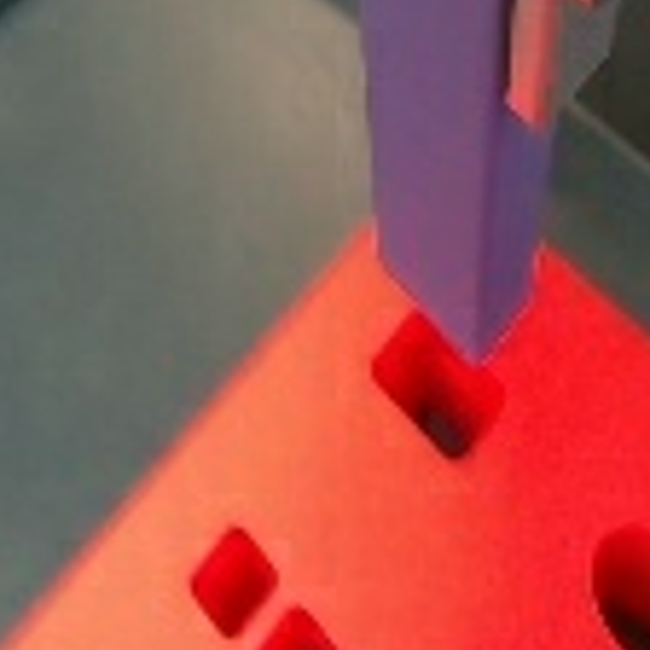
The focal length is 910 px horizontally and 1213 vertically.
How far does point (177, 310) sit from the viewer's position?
35.2cm

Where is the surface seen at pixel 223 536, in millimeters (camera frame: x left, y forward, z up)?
(27, 261, -43)

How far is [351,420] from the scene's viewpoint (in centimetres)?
26.8

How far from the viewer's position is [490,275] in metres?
0.179

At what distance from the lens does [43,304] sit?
0.362 meters

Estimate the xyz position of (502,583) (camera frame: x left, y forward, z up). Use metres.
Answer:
(-0.047, 0.243, -0.051)

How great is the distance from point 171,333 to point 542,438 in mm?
151

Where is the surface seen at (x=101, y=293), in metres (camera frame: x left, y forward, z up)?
(0.085, 0.360, 0.010)

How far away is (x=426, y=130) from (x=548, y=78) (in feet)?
0.109

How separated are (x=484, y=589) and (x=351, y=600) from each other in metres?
0.035

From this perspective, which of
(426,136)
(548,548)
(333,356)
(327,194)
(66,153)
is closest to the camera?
(426,136)

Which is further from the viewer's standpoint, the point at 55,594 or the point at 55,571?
the point at 55,571

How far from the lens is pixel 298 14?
40.6cm

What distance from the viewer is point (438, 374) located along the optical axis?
290 millimetres

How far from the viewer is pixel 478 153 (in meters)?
0.150

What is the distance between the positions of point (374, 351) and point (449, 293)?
0.088 meters

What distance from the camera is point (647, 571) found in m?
0.251

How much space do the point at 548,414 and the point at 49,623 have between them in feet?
0.468

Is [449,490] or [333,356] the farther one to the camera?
[333,356]

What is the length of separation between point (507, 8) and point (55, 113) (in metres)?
0.312

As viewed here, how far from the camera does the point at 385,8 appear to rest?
0.147m

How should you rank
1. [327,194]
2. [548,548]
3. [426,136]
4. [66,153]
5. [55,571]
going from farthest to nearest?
[66,153] → [327,194] → [55,571] → [548,548] → [426,136]

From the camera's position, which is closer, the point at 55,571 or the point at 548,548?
the point at 548,548
